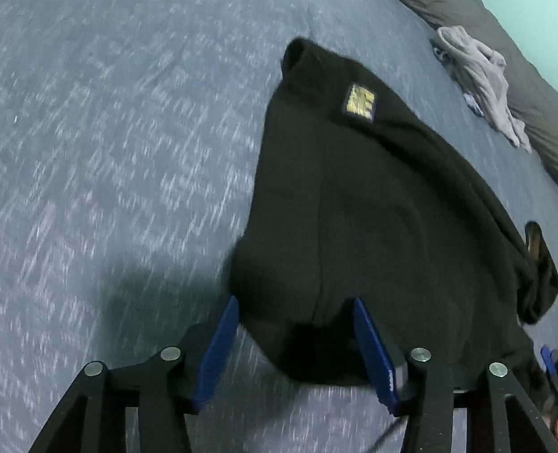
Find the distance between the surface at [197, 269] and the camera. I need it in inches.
It's roughly 6.2 inches from the lens.

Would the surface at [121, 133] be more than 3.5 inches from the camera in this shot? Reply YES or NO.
YES

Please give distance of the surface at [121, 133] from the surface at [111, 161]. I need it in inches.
It comes to 0.8 inches.

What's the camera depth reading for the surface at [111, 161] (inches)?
About 5.8 inches from the camera.

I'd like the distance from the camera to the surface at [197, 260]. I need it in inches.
About 6.2 inches.

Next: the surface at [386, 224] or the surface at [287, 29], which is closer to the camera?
the surface at [386, 224]

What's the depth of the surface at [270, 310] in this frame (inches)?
Estimated at 6.2 inches.

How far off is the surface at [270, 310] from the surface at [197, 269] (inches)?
The distance is about 1.9 inches.

